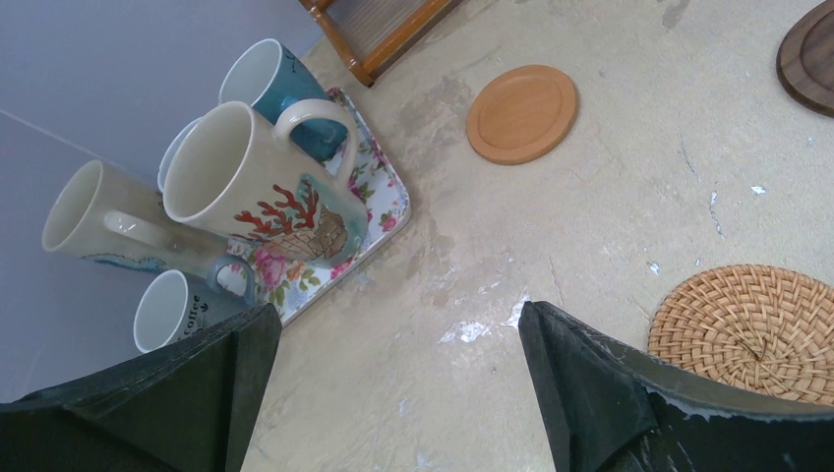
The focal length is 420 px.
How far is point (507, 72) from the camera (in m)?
0.355
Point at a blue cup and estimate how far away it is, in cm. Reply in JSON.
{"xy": [276, 84], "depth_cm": 35.0}
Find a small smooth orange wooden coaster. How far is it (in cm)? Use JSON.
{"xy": [522, 113], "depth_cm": 33.4}
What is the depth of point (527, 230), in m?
0.303
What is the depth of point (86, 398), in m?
0.068
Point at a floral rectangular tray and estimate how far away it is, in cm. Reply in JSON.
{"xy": [293, 282], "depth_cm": 40.1}
